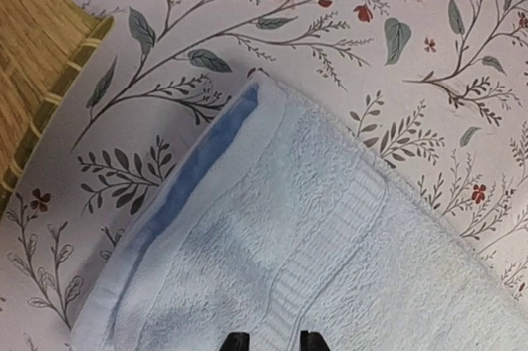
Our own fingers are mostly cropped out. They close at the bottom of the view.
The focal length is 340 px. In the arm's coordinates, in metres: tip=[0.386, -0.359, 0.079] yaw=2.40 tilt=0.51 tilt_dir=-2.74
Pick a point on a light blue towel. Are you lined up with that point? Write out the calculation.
Light blue towel: at (282, 231)
Spot straight below the gripper: (241, 276)
Error right in the picture: about 0.022 m
Error up in the picture: about 0.023 m
Picture right, in the arm's axes = (cos(yaw), sin(yaw)) = (cos(2.40), sin(2.40)) = (-0.737, 0.675)
Picture up, in the arm's axes = (-sin(yaw), cos(yaw)) = (-0.675, -0.737)
Move = error right * picture right + error up * picture up = 0.022 * (-0.737, 0.675) + 0.023 * (-0.675, -0.737) = (-0.032, -0.002) m
Target = tip + move = (0.386, -0.359) + (-0.032, -0.002) = (0.354, -0.361) m
Distance to move = sqrt((-0.032)^2 + (-0.002)^2) = 0.032 m
Lined up (within 0.02 m)? 0.032 >= 0.02, so no
